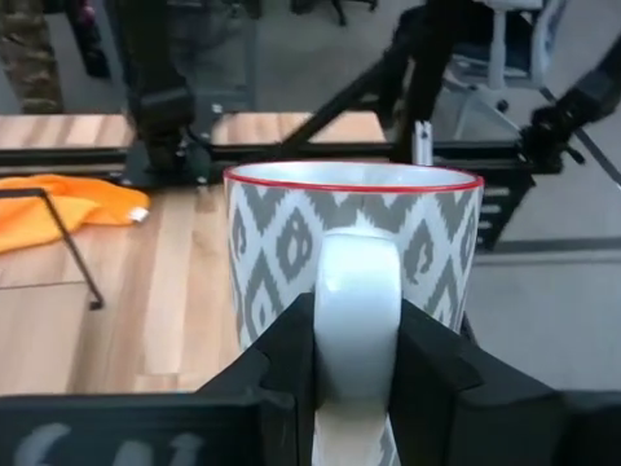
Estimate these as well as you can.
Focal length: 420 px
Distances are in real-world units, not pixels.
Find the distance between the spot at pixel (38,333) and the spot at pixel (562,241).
~1898 mm.
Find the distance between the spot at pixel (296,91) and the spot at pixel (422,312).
~2269 mm.
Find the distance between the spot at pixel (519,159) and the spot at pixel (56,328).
~718 mm.
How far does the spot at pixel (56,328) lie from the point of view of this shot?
~417 mm.
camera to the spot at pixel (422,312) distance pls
~90 mm.
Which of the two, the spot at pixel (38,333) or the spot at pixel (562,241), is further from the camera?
The spot at pixel (562,241).
